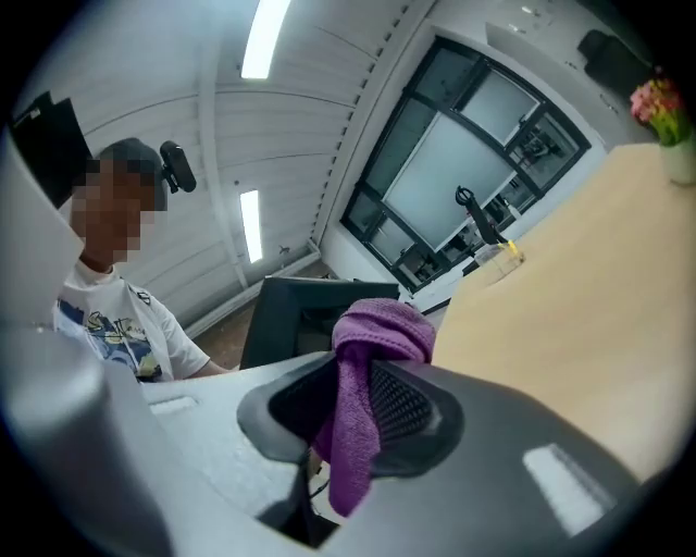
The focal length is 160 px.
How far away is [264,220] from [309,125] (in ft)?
4.657

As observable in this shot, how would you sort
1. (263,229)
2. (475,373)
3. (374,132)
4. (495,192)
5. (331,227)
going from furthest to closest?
1. (331,227)
2. (263,229)
3. (374,132)
4. (495,192)
5. (475,373)

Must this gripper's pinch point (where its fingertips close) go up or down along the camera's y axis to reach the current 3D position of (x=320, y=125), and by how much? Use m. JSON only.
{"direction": "up", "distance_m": 1.891}

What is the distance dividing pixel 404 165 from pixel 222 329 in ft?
13.115

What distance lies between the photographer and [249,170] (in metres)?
1.460

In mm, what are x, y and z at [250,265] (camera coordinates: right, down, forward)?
(-1837, -177, 2693)

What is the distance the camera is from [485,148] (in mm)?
1319

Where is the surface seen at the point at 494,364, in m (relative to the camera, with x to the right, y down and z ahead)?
(0.290, 0.183, 0.251)

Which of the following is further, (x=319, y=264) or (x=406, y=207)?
(x=319, y=264)

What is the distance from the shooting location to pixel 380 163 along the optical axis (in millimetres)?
2330

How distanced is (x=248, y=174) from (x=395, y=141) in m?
2.044

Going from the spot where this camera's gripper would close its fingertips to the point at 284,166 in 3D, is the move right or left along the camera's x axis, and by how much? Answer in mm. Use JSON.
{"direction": "left", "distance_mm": 848}

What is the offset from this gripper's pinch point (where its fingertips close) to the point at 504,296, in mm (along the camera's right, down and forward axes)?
(454, 8, 278)

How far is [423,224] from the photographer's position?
92.43 inches

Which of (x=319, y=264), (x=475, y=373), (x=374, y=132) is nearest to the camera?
(x=475, y=373)

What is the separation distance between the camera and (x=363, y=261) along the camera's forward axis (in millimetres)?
3084

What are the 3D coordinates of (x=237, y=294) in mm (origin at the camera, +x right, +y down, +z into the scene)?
(-2318, 373, 2923)

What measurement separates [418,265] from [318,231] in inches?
83.38

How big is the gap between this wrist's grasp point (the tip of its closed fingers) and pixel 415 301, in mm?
2871

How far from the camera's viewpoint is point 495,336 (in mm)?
309

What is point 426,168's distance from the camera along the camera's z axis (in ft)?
6.227

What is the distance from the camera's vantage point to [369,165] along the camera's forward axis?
241.0 centimetres

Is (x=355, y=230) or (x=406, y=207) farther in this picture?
(x=355, y=230)

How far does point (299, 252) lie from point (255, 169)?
2.290 meters

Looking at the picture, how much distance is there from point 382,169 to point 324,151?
0.947 meters

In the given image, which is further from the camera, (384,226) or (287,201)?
(384,226)

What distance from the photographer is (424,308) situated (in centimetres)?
267.4
